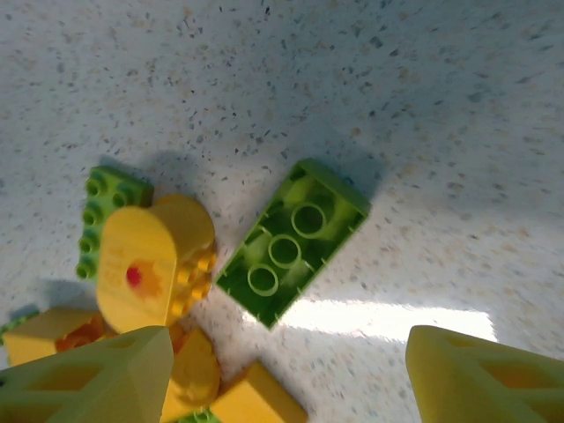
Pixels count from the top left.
[request] How much further along its pointing direction must the tool tip go to reach the level of the upturned green brick at (293, 242)?
[reply] Around 2.0 in
